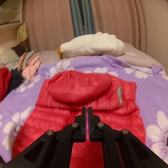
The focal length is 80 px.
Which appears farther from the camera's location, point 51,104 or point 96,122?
point 51,104

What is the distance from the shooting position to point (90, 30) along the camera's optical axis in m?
1.064

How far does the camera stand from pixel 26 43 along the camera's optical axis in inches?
47.60

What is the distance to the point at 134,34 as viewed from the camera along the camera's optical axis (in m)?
0.977

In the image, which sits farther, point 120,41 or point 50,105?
point 120,41

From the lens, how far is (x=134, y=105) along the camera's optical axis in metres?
0.210

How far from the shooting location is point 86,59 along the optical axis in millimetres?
563

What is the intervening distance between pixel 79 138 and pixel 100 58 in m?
0.541

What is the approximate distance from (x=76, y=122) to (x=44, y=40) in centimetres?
162.8

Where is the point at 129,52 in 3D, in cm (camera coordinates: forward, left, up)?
(63.3, -43.1, 31.2)

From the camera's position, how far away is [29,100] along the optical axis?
37.4 cm

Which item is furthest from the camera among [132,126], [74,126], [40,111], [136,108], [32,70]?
[32,70]

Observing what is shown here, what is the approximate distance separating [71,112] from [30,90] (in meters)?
0.402

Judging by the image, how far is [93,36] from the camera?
0.574 meters

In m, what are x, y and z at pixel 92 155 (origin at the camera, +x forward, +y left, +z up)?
(0.133, -0.018, -0.170)

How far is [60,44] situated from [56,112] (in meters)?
1.341

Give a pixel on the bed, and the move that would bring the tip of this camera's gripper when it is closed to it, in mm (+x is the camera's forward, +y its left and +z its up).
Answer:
[138,60], offset (350, -393, 223)

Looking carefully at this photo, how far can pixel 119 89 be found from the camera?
0.775 ft
